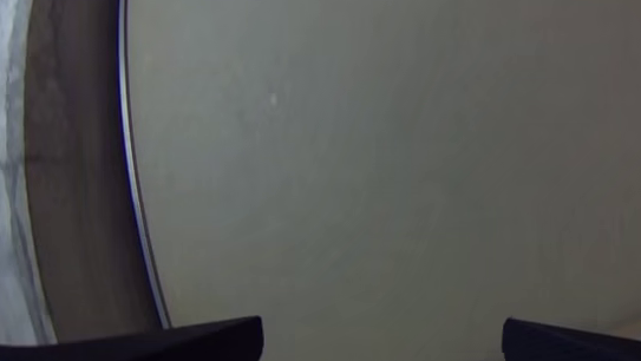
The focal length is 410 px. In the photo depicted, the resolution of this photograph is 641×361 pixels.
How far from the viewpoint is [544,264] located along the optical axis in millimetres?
512

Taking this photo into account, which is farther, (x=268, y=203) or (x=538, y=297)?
(x=268, y=203)

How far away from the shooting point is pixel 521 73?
54.6 cm

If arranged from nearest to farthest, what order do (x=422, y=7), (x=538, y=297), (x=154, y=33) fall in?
1. (x=538, y=297)
2. (x=422, y=7)
3. (x=154, y=33)

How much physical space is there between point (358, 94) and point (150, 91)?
1.242ft

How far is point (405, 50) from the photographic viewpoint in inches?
23.20

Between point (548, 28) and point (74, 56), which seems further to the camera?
point (74, 56)

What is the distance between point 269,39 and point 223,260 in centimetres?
36.1

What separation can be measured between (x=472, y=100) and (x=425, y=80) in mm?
75

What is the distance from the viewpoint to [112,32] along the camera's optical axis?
0.725m

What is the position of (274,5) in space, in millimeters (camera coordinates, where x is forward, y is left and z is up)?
(646, 85, 297)

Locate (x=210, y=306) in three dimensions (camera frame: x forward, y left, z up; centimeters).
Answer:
(62.7, 18.3, -19.9)

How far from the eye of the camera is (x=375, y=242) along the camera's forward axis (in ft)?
1.884

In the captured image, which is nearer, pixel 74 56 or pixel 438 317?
pixel 438 317

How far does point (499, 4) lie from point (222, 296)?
0.642m

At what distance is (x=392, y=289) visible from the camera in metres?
0.563

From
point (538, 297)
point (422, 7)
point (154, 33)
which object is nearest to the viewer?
point (538, 297)

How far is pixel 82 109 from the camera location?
636 millimetres

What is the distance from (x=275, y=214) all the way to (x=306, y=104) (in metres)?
0.171

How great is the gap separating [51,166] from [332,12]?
51.4 centimetres

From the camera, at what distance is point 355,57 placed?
0.605 metres

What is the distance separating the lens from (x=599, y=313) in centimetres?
47.9

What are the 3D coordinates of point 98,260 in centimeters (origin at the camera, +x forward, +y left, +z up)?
(59.2, 37.0, -11.9)
